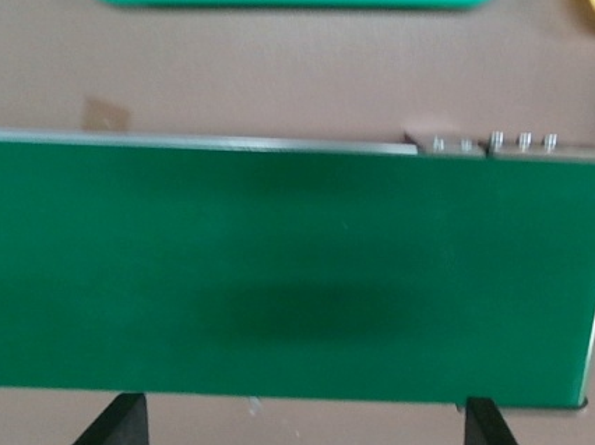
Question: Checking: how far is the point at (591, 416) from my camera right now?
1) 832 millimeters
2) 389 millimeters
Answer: 2

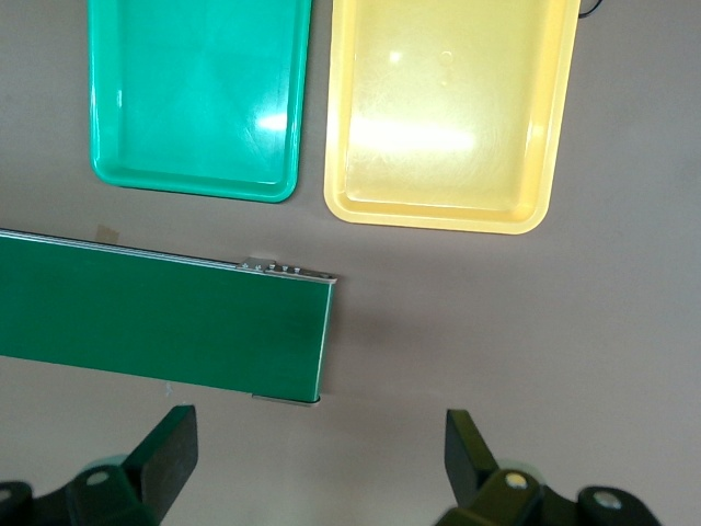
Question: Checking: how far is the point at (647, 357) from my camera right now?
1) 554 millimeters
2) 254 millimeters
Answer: 1

